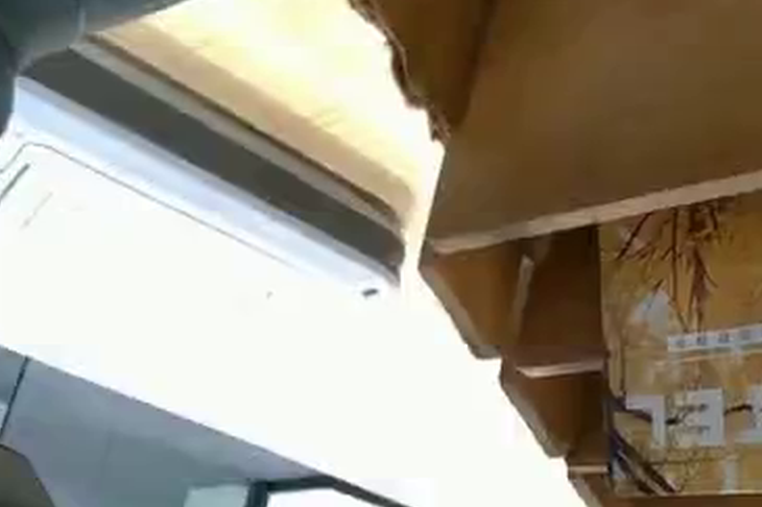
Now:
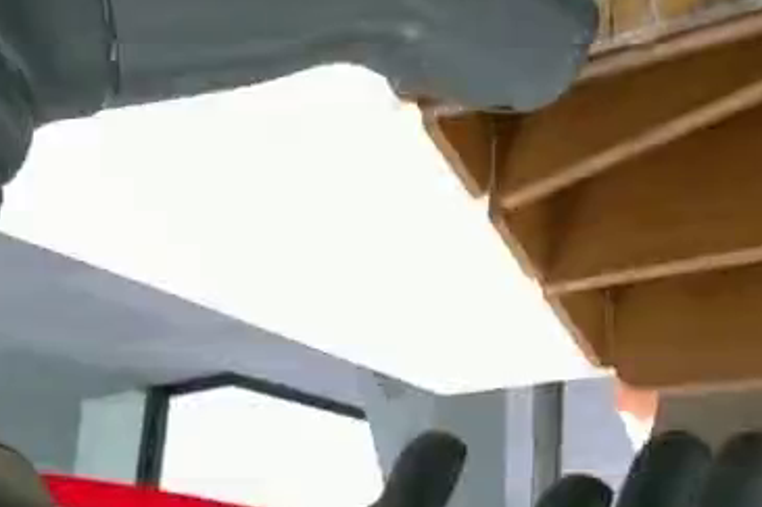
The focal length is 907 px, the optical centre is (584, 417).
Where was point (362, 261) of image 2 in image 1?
[472, 445]
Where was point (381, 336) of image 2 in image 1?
[482, 503]
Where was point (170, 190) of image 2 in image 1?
[297, 378]
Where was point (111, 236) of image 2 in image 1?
[237, 408]
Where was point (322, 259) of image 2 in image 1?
[434, 440]
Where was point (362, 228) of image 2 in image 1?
[476, 420]
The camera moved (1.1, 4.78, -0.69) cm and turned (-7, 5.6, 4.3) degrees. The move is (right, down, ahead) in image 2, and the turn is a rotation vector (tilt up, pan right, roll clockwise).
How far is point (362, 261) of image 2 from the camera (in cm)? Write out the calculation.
In image 1: (472, 445)
Lens distortion: small
With the camera's turn undone = (472, 445) rotated by (7, -5.6, -4.3) degrees = (378, 345)
Disparity in y = 345 - 261 = 84 px
Pixels from centre = 345 - 417 = -72 px
Depth = (focal length * move down - pixels from centre * move ahead) / disparity = (907 * 4.78 - (-72) * (-0.69)) / 84 = (4335.46 - 49.68) / 84 = 4285.78 / 84 = 51.0 cm
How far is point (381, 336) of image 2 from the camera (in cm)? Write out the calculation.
In image 1: (482, 503)
Lens distortion: small
With the camera's turn undone = (482, 503) rotated by (7, -5.6, -4.3) degrees = (394, 403)
Disparity in y = 403 - 336 = 67 px
Pixels from centre = 403 - 417 = -14 px
Depth = (focal length * move down - pixels from centre * move ahead) / disparity = (907 * 4.78 - (-14) * (-0.69)) / 67 = (4335.46 - 9.66) / 67 = 4325.8 / 67 = 64.6 cm
